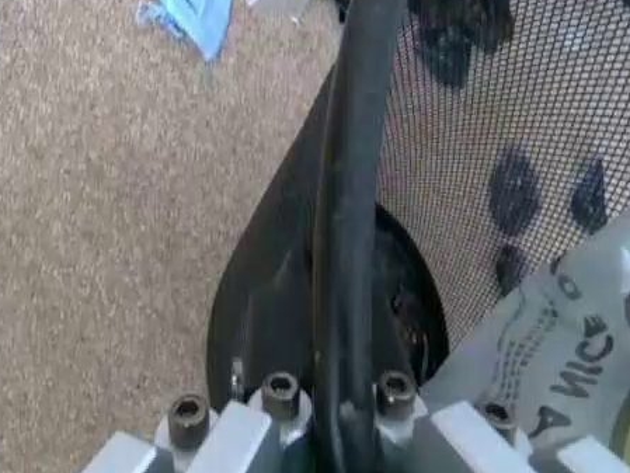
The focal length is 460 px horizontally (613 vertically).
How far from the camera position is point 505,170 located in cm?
46.2

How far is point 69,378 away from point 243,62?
0.21 metres

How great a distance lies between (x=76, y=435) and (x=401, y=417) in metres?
0.26

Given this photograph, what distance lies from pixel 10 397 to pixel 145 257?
10.6cm

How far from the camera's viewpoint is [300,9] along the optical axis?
1.196 feet

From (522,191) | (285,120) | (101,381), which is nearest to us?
(101,381)

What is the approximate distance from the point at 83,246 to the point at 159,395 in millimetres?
92

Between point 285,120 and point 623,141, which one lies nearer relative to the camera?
point 285,120

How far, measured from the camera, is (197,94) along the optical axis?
1.077 ft

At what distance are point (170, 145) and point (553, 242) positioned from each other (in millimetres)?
385

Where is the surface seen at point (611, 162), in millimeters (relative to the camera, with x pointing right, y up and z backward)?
(316, 59, -525)

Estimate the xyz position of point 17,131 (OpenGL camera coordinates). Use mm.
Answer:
(-187, 50, -272)

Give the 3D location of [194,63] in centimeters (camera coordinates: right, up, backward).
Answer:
(-8.7, 9.3, -32.8)

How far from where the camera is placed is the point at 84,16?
0.970ft

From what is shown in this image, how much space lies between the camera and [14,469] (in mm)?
263

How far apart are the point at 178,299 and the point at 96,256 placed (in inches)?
2.35

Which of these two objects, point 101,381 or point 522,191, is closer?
point 101,381

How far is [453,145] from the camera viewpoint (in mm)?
435

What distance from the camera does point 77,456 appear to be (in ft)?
0.92

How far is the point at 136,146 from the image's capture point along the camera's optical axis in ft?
1.01

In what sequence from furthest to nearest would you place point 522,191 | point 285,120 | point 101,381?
point 522,191
point 285,120
point 101,381

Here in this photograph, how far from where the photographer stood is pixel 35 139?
27.7 centimetres

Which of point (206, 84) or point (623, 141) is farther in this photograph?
point (623, 141)
